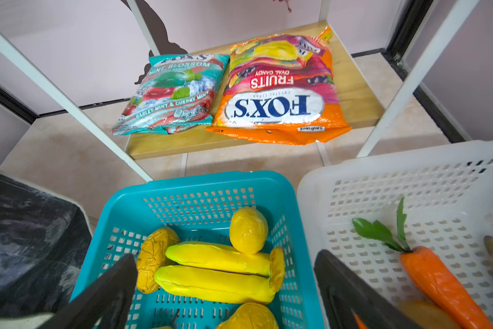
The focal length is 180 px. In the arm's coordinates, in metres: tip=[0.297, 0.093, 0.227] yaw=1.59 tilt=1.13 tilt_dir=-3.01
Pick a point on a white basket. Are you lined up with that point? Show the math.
White basket: pixel (444, 178)
Where the gripper would land if lowered straight down: (257, 286)
Offset right in the image ≈ 0.233 m
Offset up in the image ≈ 0.092 m
Image right, in the arm's axes = (cos(yaw), sin(yaw)) = (cos(1.59), sin(1.59)) = (-0.019, 1.000)
Image up, in the arm's axes = (-sin(yaw), cos(yaw)) = (-1.000, -0.019)
Move = offset right × image right + offset up × image up = 0.233 × (-0.019, 1.000) + 0.092 × (-1.000, -0.019) = (-0.096, 0.231) m
Target = tip + move = (0.297, 0.093) + (-0.096, 0.231) = (0.201, 0.324) m
Length of the move = √((-0.096)² + 0.231²) = 0.250 m
Lined up (within 0.02 m)? 0.250 ≥ 0.02, so no
